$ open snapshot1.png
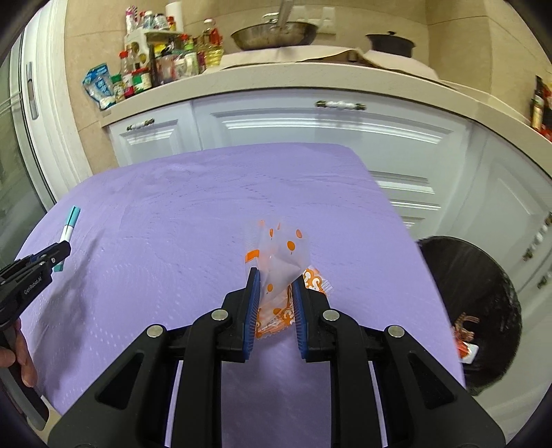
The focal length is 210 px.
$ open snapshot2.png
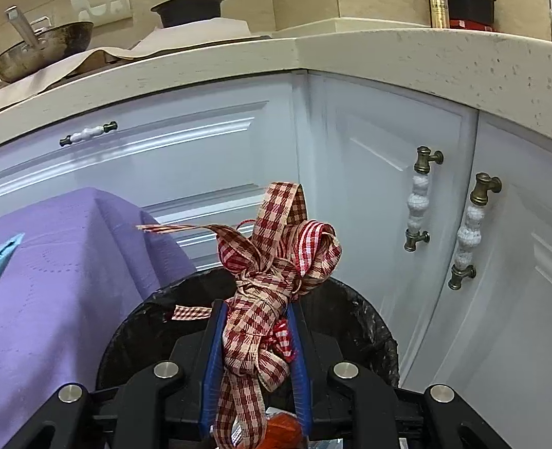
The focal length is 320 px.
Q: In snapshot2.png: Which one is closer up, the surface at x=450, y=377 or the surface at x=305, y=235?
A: the surface at x=305, y=235
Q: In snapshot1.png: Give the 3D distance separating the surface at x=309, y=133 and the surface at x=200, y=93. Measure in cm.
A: 30.2 centimetres
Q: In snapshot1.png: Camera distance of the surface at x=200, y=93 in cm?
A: 44.8 centimetres
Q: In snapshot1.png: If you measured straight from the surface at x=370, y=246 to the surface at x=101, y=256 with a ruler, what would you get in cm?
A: 31.7 centimetres
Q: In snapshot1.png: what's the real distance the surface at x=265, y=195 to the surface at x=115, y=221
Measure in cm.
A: 23.7 centimetres
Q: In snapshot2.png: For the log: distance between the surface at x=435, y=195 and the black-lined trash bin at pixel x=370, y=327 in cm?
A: 14.9 centimetres
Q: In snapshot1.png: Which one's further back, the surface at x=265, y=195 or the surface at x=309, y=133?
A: the surface at x=309, y=133
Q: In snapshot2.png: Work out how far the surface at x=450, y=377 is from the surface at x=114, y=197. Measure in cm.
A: 56.0 centimetres
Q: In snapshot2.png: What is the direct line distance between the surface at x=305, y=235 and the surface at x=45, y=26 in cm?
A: 95.0 centimetres
